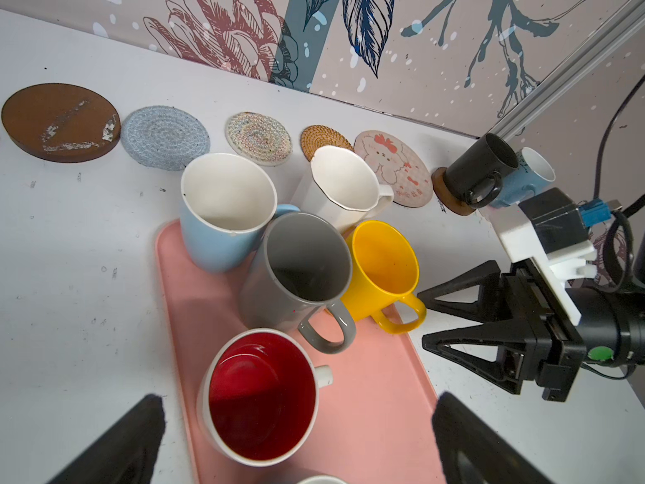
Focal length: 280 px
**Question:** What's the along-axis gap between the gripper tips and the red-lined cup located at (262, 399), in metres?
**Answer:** 0.117

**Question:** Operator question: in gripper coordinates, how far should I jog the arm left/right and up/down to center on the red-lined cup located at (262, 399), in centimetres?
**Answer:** left: 3.1, down: 15.6

